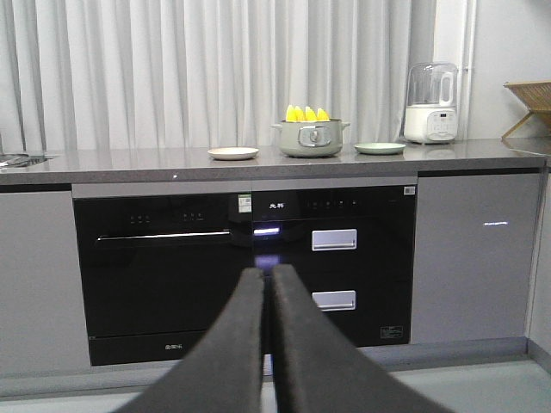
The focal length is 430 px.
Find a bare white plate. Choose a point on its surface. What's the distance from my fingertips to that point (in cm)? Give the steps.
Where the fingertips would meet: at (266, 295), depth ≈ 12.0 cm
Bare white plate: at (234, 152), depth ≈ 168.7 cm
Forward = object depth − fingertip depth = 168.7 − 12.0 = 156.7 cm
Right of the fingertips ≈ -12.1 cm
Down from the fingertips ≈ -17.1 cm
Total distance = √(forward² + right² + down²) = √(156.7² + (-12.1)² + (-17.1)²) = 158.1 cm
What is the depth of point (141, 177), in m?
1.404
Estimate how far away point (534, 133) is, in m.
2.132
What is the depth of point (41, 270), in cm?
143.3
